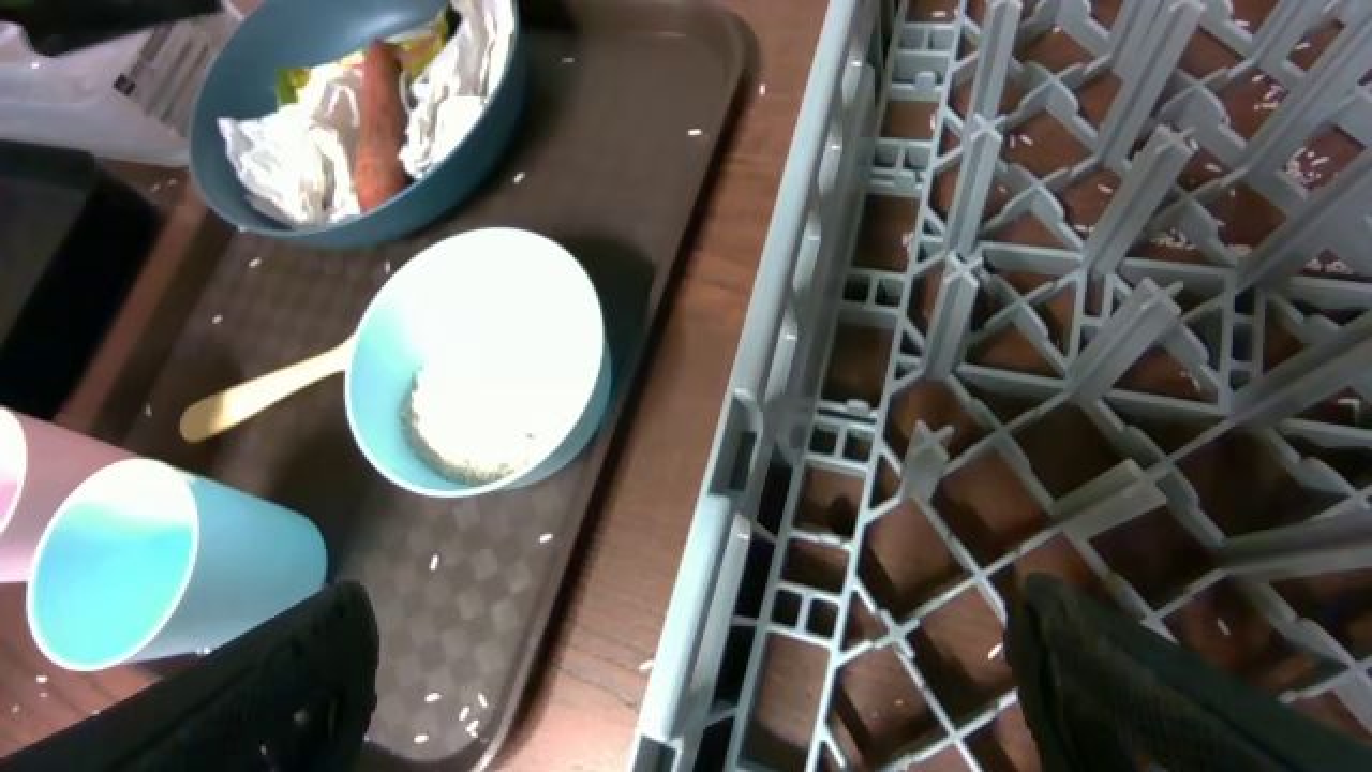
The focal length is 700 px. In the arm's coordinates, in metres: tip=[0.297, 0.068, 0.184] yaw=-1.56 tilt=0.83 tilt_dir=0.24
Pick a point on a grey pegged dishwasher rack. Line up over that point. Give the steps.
Grey pegged dishwasher rack: at (1165, 299)
Spot straight below the gripper: (802, 647)
Gap right in the image ≈ 0.112 m
Gap up in the image ≈ 0.088 m
Image right, in the arm's axes = (cos(yaw), sin(yaw)) = (cos(-1.56), sin(-1.56)) = (0.011, -1.000)
Image up, in the arm's axes = (-sin(yaw), cos(yaw)) = (1.000, 0.011)
Move = gap right * image right + gap up * image up = 0.112 * (0.011, -1.000) + 0.088 * (1.000, 0.011) = (0.089, -0.111) m
Goal = tip + move = (0.297, 0.068) + (0.089, -0.111) = (0.386, -0.043) m
Distance to move = sqrt(0.089^2 + (-0.111)^2) = 0.142 m
Already lined up (within 0.02 m)? 0.142 >= 0.02, so no
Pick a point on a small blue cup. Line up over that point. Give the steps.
Small blue cup: at (159, 532)
Spot straight below the gripper: (802, 647)
Gap right in the image ≈ -0.280 m
Gap up in the image ≈ 0.046 m
Image right, in the arm's axes = (cos(yaw), sin(yaw)) = (cos(-1.56), sin(-1.56)) = (0.011, -1.000)
Image up, in the arm's axes = (-sin(yaw), cos(yaw)) = (1.000, 0.011)
Move = gap right * image right + gap up * image up = -0.280 * (0.011, -1.000) + 0.046 * (1.000, 0.011) = (0.043, 0.281) m
Goal = tip + move = (0.297, 0.068) + (0.043, 0.281) = (0.340, 0.349) m
Distance to move = sqrt(0.043^2 + 0.281^2) = 0.284 m
Already lined up (within 0.02 m)? 0.284 >= 0.02, so no
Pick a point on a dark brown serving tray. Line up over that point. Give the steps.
Dark brown serving tray: at (236, 309)
Spot straight below the gripper: (802, 647)
Gap right in the image ≈ -0.312 m
Gap up in the image ≈ 0.180 m
Image right, in the arm's axes = (cos(yaw), sin(yaw)) = (cos(-1.56), sin(-1.56)) = (0.011, -1.000)
Image up, in the arm's axes = (-sin(yaw), cos(yaw)) = (1.000, 0.011)
Move = gap right * image right + gap up * image up = -0.312 * (0.011, -1.000) + 0.180 * (1.000, 0.011) = (0.177, 0.314) m
Goal = tip + move = (0.297, 0.068) + (0.177, 0.314) = (0.474, 0.382) m
Distance to move = sqrt(0.177^2 + 0.314^2) = 0.360 m
Already lined up (within 0.02 m)? 0.360 >= 0.02, so no
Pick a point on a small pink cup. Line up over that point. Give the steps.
Small pink cup: at (54, 457)
Spot straight below the gripper: (802, 647)
Gap right in the image ≈ -0.311 m
Gap up in the image ≈ 0.074 m
Image right, in the arm's axes = (cos(yaw), sin(yaw)) = (cos(-1.56), sin(-1.56)) = (0.011, -1.000)
Image up, in the arm's axes = (-sin(yaw), cos(yaw)) = (1.000, 0.011)
Move = gap right * image right + gap up * image up = -0.311 * (0.011, -1.000) + 0.074 * (1.000, 0.011) = (0.071, 0.312) m
Goal = tip + move = (0.297, 0.068) + (0.071, 0.312) = (0.368, 0.380) m
Distance to move = sqrt(0.071^2 + 0.312^2) = 0.320 m
Already lined up (within 0.02 m)? 0.320 >= 0.02, so no
